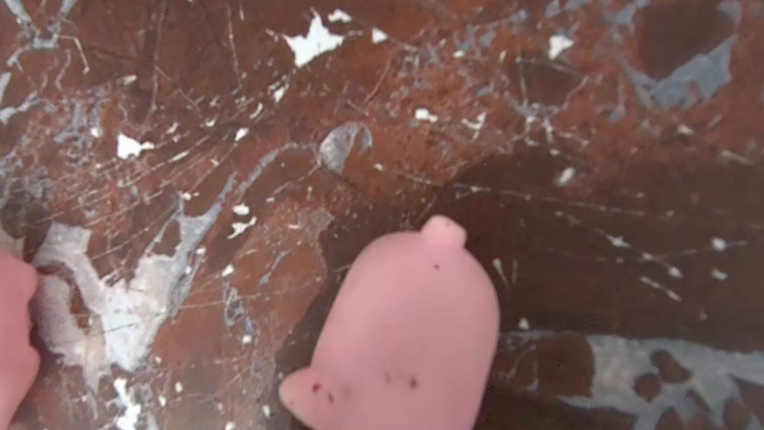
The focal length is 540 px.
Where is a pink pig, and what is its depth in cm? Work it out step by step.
Pixel: (386, 394)
Endpoints: (318, 341), (489, 372)
Size in the image = √((489 - 318)² + (372 - 341)²) = 174 px
Physical size ≈ 3.0 cm
Distance = focal length × physical size / size in the image = 540 × 3.0 / 174 = 9.3 cm
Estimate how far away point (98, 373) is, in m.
0.13
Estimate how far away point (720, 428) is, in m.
0.10
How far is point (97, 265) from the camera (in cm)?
12.9
